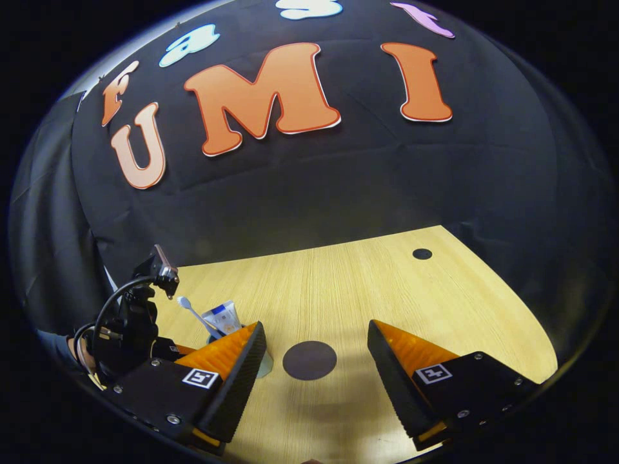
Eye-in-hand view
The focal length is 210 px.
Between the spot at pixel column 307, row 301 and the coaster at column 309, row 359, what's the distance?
roughly 16.1cm

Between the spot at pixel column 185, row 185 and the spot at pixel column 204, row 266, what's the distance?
roughly 36.5cm

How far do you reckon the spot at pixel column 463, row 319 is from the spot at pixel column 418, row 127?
roughly 46.0cm

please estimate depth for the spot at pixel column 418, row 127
roughly 38.6cm

